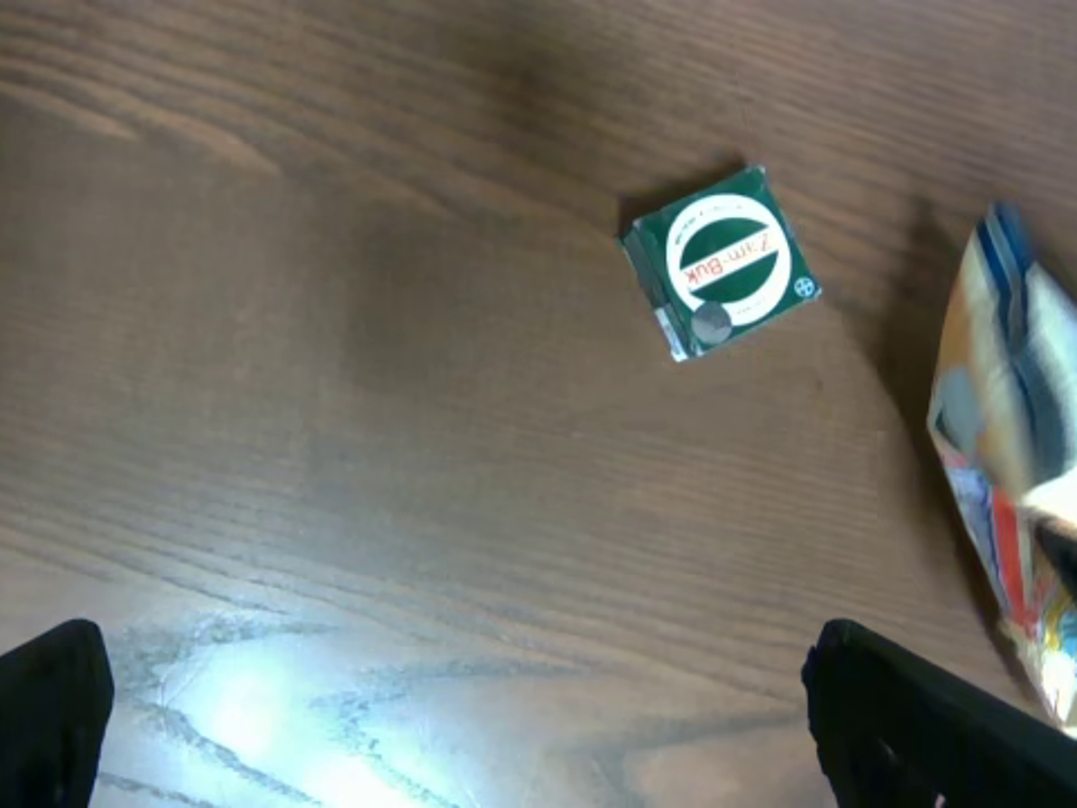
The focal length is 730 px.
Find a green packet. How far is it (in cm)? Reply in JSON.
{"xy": [712, 250], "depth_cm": 30.6}
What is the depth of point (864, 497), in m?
0.332
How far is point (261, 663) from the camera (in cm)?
29.8
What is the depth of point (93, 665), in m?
0.094
